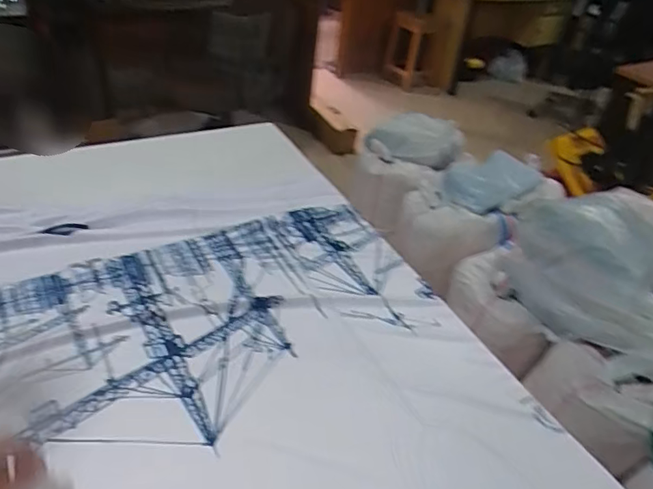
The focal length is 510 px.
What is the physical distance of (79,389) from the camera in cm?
70.1

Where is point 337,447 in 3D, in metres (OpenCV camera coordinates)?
(0.014, 0.264, 0.661)

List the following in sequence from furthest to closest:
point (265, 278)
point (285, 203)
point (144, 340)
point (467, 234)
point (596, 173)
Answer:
point (596, 173) → point (467, 234) → point (285, 203) → point (265, 278) → point (144, 340)

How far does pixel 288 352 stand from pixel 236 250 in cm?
25.8

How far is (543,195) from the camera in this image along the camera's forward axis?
1.548 metres

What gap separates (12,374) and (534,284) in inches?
42.58

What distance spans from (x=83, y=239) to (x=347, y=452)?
23.89 inches

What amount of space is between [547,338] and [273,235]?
71.6cm

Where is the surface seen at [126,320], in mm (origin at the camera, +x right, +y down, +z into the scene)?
(-312, 119, 795)

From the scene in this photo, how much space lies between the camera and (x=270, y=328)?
817 millimetres

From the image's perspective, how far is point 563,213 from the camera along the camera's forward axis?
117.6cm

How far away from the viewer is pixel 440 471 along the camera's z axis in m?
0.647

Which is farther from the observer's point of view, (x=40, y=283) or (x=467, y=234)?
(x=467, y=234)

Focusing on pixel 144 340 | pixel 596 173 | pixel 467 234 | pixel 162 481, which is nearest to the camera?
pixel 162 481

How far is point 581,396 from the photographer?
3.447ft

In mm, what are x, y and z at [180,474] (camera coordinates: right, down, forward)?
(-179, 281, 620)

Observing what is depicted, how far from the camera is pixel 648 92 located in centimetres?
205.9

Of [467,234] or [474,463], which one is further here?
[467,234]

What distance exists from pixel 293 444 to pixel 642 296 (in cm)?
82.9

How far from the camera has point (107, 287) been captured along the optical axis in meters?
0.846

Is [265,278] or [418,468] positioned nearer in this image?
[418,468]

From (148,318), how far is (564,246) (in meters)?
0.921

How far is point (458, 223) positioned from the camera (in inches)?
55.56
